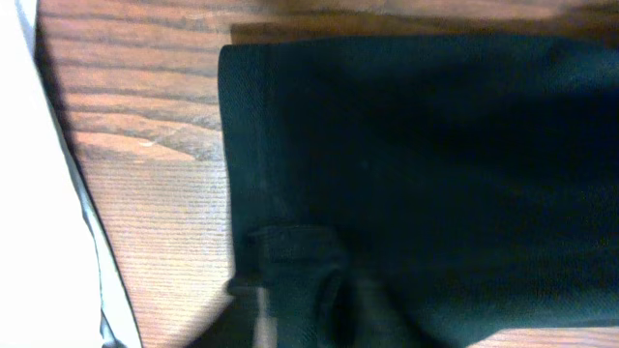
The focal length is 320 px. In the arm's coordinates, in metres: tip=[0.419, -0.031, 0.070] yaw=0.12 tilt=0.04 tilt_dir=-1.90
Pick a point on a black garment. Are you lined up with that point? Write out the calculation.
Black garment: at (420, 145)
Going straight down, the gripper lands at: (313, 171)
Gap right in the image ≈ 0.052 m
Gap up in the image ≈ 0.015 m
Image right, in the arm's axes = (cos(yaw), sin(yaw)) = (cos(0.12), sin(0.12)) = (0.993, 0.120)
Image up, in the arm's axes = (-sin(yaw), cos(yaw)) = (-0.120, 0.993)
Move = gap right × image right + gap up × image up = 0.052 × (0.993, 0.120) + 0.015 × (-0.120, 0.993) = (0.050, 0.021) m
Target = tip + move = (0.419, -0.031) + (0.050, 0.021) = (0.469, -0.010) m
Distance to move = √(0.050² + 0.021²) = 0.054 m
Lined up (within 0.02 m)? 0.054 ≥ 0.02, so no
